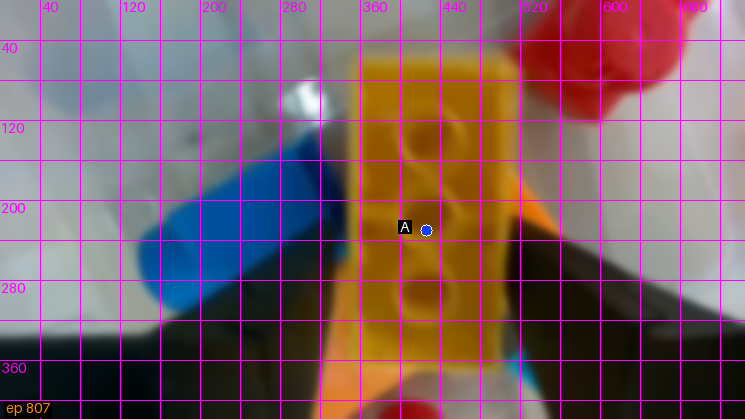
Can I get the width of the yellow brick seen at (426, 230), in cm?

3.1 centimetres

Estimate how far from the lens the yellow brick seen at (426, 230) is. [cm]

9.2 centimetres

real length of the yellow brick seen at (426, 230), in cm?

6.4 centimetres

